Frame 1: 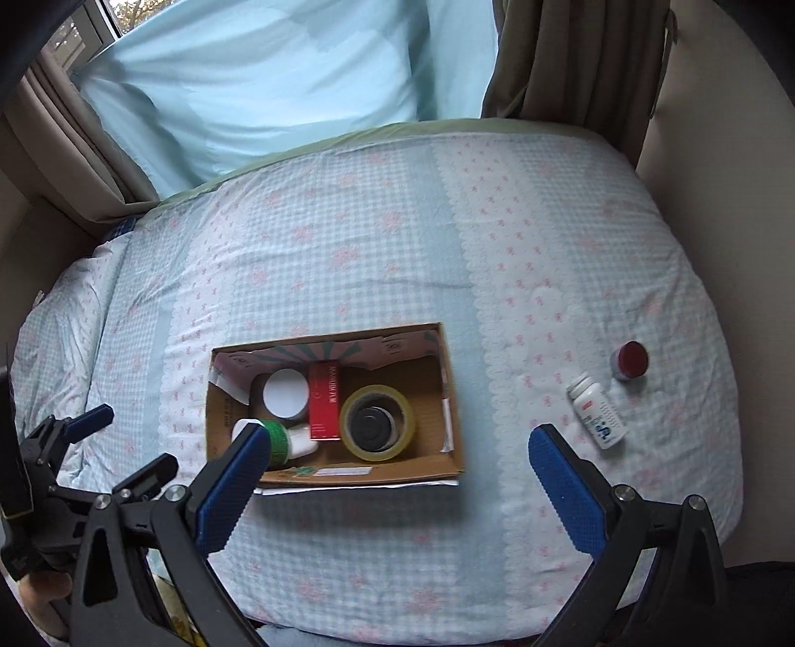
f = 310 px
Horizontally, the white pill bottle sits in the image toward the right.
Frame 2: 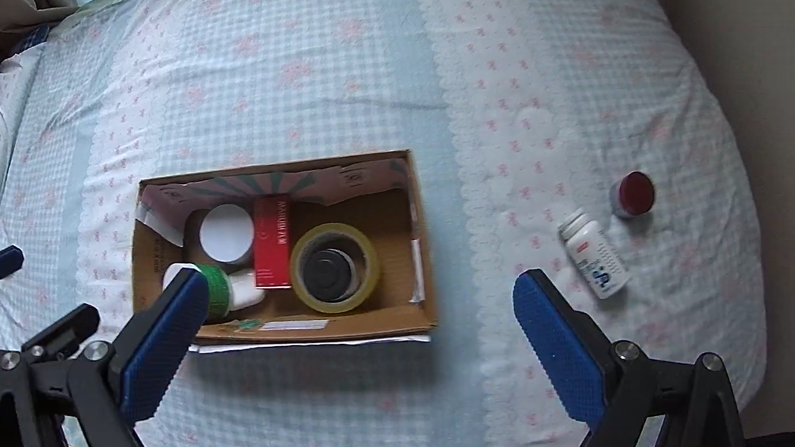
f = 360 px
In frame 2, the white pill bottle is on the right.
